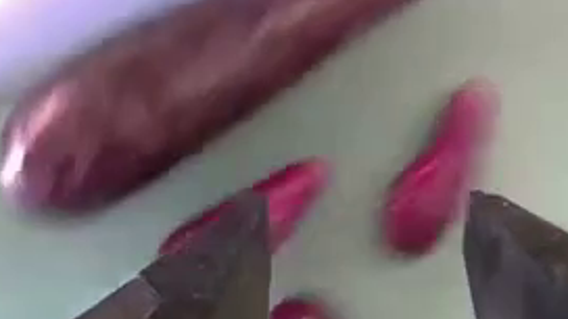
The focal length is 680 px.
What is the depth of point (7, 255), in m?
0.210
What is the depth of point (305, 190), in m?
0.209
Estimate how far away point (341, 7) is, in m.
0.198
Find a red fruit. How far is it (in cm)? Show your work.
Pixel: (431, 188)
Edge pixels: (393, 247), (495, 94)
Size in pixels = √((495 - 393)² + (247 - 94)²) = 184 px
True size ≈ 6.0 cm
Depth = focal length · true size / size in pixels = 680 · 6.0 / 184 = 22.2 cm
